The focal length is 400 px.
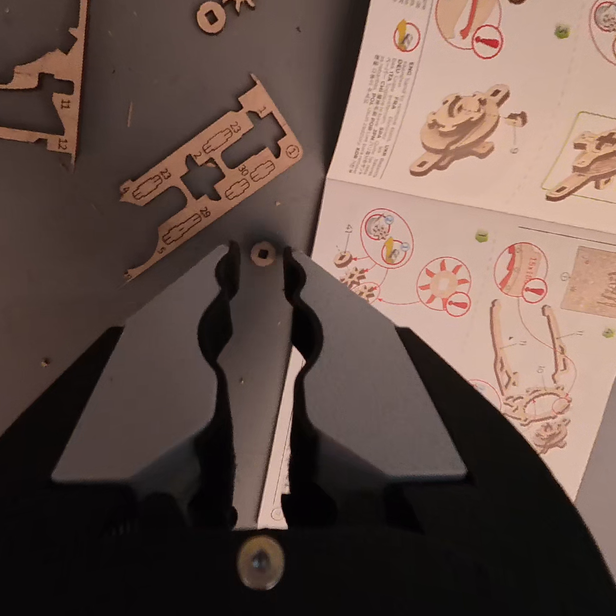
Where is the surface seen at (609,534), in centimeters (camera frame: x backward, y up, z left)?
(-21.4, -10.6, -14.1)

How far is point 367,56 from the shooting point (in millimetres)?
129

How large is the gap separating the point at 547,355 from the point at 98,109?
0.674 feet

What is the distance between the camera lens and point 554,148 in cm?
15.0

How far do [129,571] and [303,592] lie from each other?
21 mm

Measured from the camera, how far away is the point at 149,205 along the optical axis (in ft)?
0.475

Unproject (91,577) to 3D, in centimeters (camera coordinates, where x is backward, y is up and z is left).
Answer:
(-4.9, -3.3, 2.7)

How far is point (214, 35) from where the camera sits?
13.4 centimetres

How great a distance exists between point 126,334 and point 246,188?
0.079 m

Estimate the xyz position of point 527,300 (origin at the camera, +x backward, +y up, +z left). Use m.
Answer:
(-0.176, 0.004, -0.089)

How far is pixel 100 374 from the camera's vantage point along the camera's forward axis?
0.261 feet

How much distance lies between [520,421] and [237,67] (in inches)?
7.39

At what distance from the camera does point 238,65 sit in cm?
13.8

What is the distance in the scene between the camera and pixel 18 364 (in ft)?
0.496

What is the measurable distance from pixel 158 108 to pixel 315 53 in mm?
61

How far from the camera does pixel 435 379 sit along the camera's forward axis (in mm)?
85

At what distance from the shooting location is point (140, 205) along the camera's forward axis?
142mm
